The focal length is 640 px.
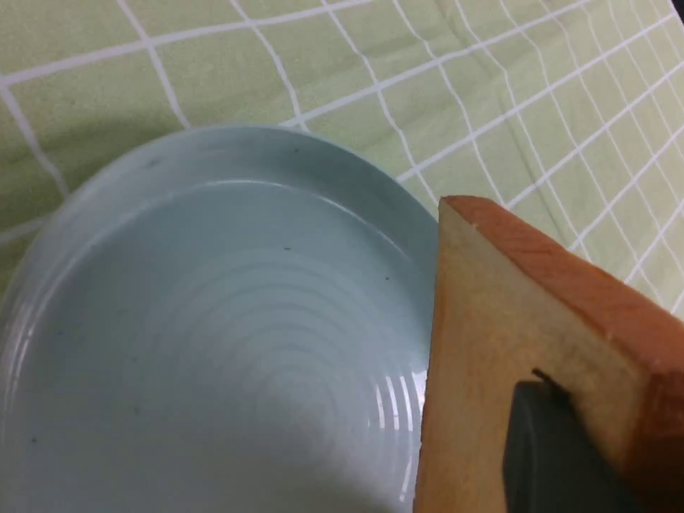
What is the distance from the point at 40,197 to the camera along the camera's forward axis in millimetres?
176

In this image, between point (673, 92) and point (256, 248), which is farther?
point (673, 92)

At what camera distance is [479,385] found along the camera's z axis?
0.14m

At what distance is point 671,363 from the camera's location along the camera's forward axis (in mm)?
78

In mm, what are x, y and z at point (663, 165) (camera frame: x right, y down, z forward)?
(217, -61, 437)

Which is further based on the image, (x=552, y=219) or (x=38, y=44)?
(x=552, y=219)

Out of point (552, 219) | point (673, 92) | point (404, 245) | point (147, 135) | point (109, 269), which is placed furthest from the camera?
point (673, 92)

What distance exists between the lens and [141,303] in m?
0.18

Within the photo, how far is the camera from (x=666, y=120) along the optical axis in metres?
0.46

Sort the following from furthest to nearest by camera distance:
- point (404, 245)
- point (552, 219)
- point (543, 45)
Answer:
point (543, 45) → point (552, 219) → point (404, 245)

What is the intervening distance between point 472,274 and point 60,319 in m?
0.11

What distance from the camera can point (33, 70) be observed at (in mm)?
186

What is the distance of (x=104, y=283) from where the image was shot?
178mm

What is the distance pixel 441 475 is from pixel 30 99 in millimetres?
153

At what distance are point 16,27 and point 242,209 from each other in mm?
83

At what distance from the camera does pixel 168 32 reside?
0.719 feet

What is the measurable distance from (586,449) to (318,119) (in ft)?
0.61

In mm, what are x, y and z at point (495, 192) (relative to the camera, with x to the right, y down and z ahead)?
(74, -31, 310)

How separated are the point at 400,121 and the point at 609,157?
177 mm

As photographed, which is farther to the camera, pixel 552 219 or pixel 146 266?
pixel 552 219

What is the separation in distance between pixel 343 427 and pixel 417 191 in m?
0.11

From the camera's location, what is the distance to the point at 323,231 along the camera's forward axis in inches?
9.13

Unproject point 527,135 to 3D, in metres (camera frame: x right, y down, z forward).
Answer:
(0.099, -0.065, 0.343)
